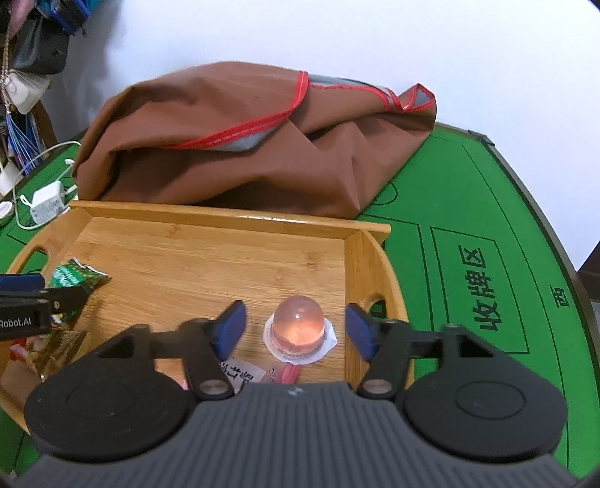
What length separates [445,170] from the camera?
1.330ft

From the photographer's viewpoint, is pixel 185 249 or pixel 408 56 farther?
pixel 408 56

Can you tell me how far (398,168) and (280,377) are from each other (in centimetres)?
32.0

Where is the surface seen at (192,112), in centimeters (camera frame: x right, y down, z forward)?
(-10.7, -13.3, 25.7)

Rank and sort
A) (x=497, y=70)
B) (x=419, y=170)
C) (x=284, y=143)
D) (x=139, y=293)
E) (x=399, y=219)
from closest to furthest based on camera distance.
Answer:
1. (x=139, y=293)
2. (x=284, y=143)
3. (x=399, y=219)
4. (x=419, y=170)
5. (x=497, y=70)

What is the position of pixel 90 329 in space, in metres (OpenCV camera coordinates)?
(-0.169, 0.075, 0.177)

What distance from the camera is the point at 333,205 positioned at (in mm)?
252

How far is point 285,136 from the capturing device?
245 mm

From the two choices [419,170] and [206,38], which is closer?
[419,170]

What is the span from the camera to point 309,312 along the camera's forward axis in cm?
17.3

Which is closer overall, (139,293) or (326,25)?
(139,293)

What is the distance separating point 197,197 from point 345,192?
0.465 feet

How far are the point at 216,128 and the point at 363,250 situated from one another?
0.169 metres

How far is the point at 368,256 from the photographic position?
0.731 feet

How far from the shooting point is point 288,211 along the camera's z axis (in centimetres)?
26.2

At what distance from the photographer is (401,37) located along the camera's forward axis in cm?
47.1

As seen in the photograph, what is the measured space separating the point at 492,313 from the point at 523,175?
654 millimetres

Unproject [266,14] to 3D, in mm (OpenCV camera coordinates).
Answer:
(-68, -521, 492)

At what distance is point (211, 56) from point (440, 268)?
2.282ft

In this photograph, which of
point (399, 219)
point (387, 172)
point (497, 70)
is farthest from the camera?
point (497, 70)

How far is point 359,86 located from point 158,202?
0.304 meters

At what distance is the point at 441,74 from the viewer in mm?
503

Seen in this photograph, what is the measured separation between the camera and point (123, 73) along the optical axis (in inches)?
24.75
